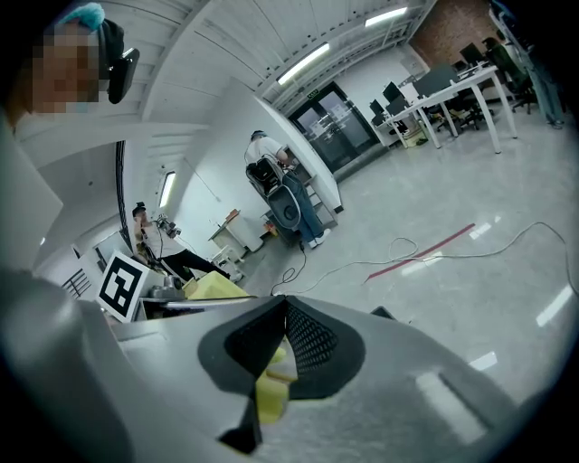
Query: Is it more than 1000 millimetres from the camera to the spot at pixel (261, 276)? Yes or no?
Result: Yes.
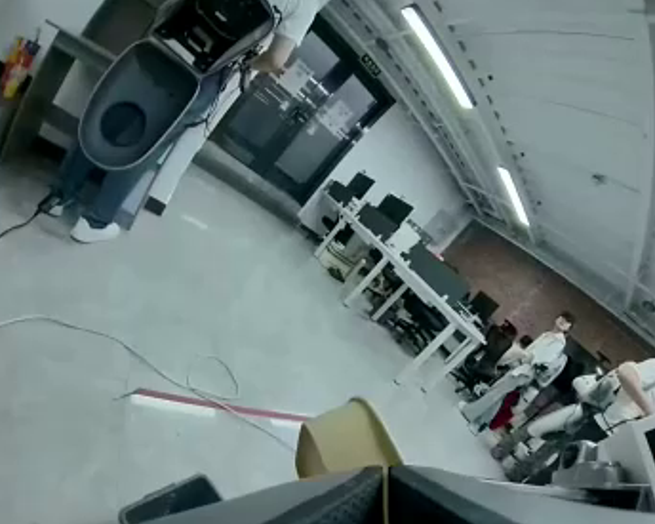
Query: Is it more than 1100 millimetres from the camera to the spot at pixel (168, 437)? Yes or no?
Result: No.
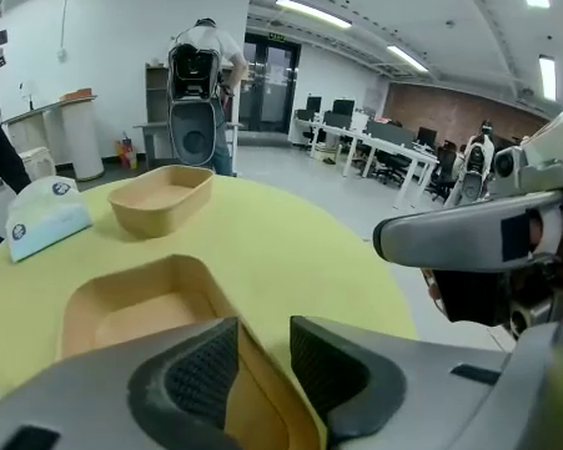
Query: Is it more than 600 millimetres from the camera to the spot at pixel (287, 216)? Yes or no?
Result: No.
